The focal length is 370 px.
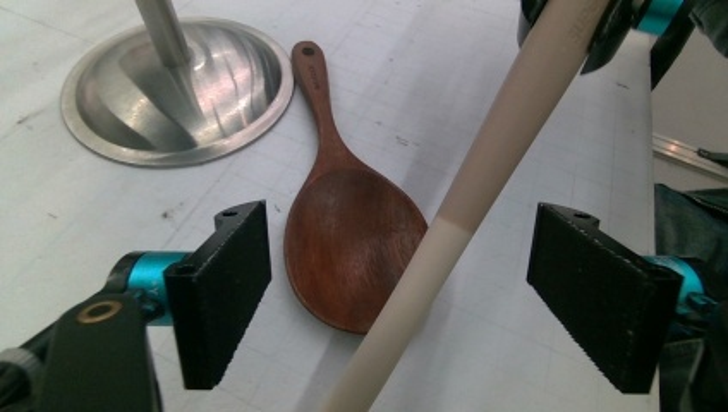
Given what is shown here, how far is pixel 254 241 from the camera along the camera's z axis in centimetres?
9.6

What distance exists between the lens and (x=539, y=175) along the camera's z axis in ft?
0.788

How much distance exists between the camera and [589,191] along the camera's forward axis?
23.7cm

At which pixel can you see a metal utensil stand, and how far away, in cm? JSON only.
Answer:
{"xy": [181, 84], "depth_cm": 24.3}

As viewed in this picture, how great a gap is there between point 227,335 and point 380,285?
107 mm

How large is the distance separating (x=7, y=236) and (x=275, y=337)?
0.147 meters

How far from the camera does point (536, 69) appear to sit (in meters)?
0.129

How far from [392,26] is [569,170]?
7.19 inches

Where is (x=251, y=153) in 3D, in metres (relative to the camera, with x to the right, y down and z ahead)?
(-0.069, -0.032, 0.228)

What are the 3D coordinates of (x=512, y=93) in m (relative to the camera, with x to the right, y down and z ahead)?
(0.052, -0.039, 0.129)

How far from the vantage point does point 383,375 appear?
0.113 meters

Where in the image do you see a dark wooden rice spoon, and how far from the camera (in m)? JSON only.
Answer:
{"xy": [352, 239], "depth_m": 0.193}

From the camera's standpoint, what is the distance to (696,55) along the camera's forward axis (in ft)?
4.823

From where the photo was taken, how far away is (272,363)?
167 mm

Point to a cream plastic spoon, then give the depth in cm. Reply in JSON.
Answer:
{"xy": [490, 162], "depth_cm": 12.7}

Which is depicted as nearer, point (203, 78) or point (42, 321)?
point (42, 321)

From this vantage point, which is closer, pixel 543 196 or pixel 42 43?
pixel 543 196

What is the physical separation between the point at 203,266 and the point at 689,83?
1.850 metres

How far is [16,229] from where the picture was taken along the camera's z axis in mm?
189

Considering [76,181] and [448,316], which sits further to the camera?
[76,181]
